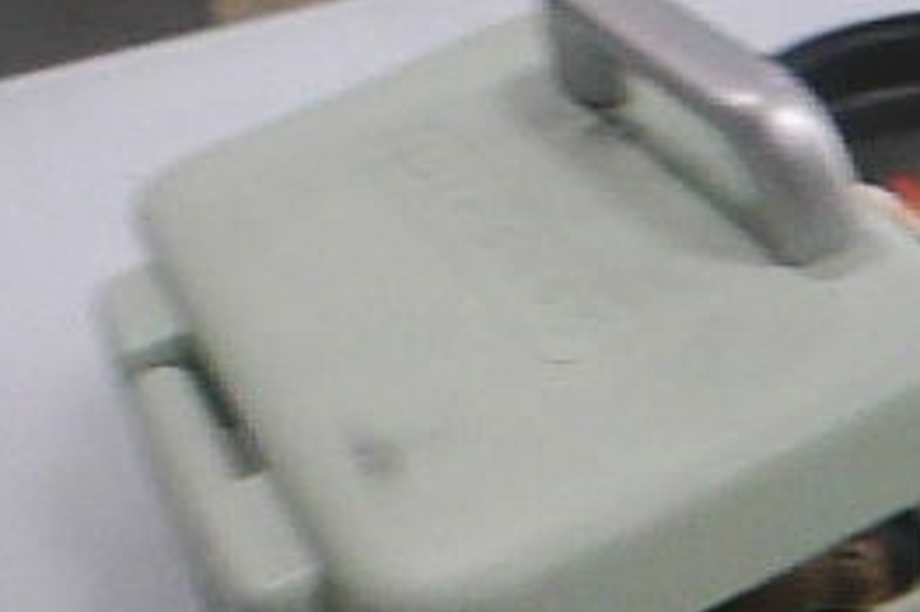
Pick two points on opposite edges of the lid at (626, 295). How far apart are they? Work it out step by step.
Physical size ≈ 16.1 cm
Opposite edges: (250, 481), (852, 184)
Size in pixels = √((852 - 250)² + (481 - 184)²) = 671 px
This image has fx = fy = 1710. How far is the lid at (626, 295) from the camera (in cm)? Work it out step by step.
Depth = focal length × physical size / size in pixels = 1710 × 16.1 / 671 = 41.0 cm
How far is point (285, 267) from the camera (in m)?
0.468
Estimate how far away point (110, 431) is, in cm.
59.6
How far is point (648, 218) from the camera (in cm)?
43.7
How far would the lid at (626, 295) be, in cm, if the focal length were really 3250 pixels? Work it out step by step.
Depth = focal length × physical size / size in pixels = 3250 × 16.1 / 671 = 78.0 cm
